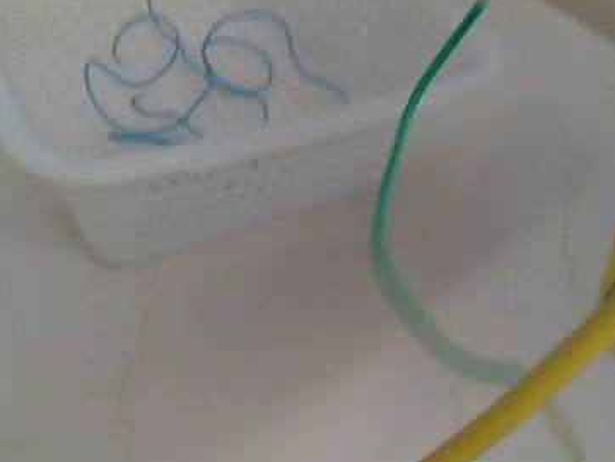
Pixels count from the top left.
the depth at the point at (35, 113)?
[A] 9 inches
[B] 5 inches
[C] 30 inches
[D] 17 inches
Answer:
D
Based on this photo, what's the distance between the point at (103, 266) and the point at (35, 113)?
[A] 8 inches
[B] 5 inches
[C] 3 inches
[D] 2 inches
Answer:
B
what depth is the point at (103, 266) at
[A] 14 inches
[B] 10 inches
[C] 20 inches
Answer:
A
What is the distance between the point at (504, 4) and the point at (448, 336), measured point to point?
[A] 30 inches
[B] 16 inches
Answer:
B
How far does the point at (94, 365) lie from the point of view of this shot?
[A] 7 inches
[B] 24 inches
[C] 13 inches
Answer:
C
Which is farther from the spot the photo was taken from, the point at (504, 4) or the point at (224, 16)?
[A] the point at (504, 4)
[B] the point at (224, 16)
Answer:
A
